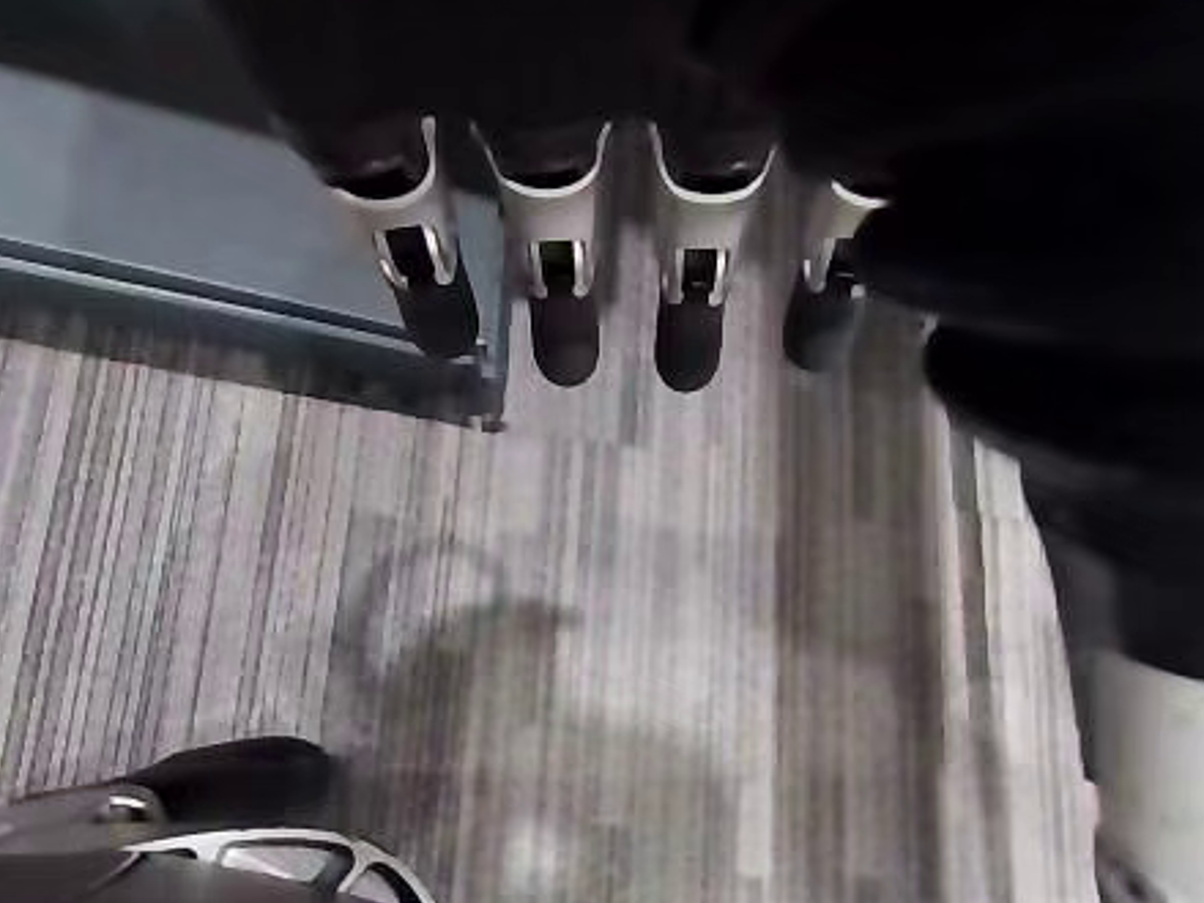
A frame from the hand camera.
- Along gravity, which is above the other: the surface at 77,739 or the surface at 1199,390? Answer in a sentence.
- The one that's higher is the surface at 1199,390.
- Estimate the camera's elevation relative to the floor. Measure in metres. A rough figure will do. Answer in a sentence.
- The camera is 0.63 m above the floor.
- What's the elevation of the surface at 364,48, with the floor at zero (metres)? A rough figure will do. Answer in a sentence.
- Relative to the floor, the height of the surface at 364,48 is 0.56 m.
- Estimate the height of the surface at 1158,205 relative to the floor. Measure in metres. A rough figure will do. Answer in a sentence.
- The surface at 1158,205 is 0.59 m above the floor.
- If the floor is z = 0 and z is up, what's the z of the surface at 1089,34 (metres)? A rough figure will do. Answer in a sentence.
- Relative to the floor, the height of the surface at 1089,34 is 0.59 m.
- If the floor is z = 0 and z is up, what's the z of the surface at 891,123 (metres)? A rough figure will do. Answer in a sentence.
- The surface at 891,123 is 0.58 m above the floor.
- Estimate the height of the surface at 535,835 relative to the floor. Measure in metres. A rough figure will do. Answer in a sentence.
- The surface at 535,835 is 0.00 m above the floor.
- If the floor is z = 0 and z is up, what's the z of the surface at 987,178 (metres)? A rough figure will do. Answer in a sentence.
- Relative to the floor, the height of the surface at 987,178 is 0.58 m.
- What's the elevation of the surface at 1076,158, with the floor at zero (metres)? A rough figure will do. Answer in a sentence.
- Measured up from the floor, the surface at 1076,158 is at 0.59 m.
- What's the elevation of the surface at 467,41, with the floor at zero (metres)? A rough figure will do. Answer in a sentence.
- The surface at 467,41 is 0.56 m above the floor.
